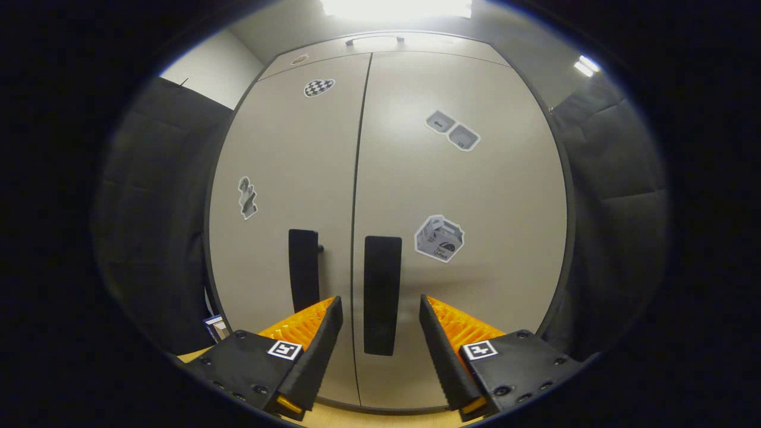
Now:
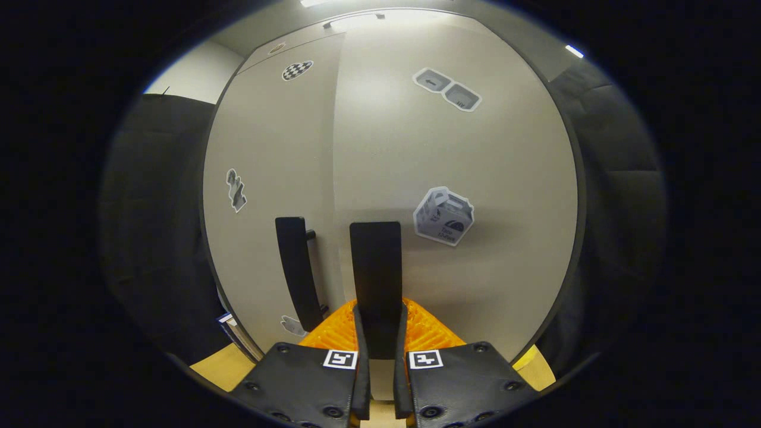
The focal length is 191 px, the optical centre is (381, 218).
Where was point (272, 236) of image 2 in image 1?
[282, 246]
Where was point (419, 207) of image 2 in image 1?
[419, 229]
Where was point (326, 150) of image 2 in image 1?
[341, 170]
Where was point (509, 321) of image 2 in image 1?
hidden
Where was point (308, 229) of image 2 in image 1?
[319, 243]
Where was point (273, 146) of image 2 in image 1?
[290, 161]
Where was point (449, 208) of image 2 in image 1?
[443, 232]
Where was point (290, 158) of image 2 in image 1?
[306, 174]
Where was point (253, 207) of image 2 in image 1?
[264, 216]
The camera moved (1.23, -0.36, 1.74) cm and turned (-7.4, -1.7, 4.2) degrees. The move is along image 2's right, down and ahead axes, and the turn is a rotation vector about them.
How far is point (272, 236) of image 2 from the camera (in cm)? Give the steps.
Same point in image 1: (282, 246)
Lens distortion: too large to triangulate
Depth by eye: about 19.6 cm
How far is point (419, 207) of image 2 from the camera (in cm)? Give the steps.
Same point in image 1: (419, 229)
Lens distortion: small
With the camera's turn undone = (419, 229) rotated by (7.4, 1.7, -4.2) degrees = (425, 201)
Shift in x = 425 - 419 = 6 px, too small to triangulate
Depth by eye: about 15.7 cm
